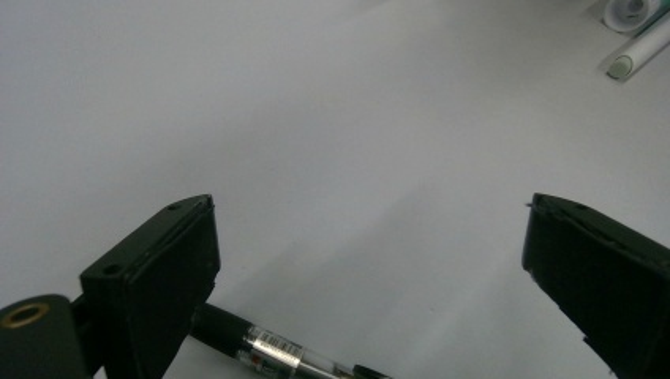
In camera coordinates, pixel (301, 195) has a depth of 15 cm.
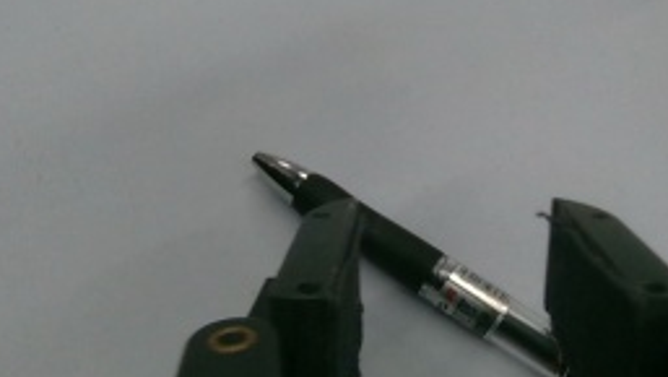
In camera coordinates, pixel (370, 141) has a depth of 16 cm.
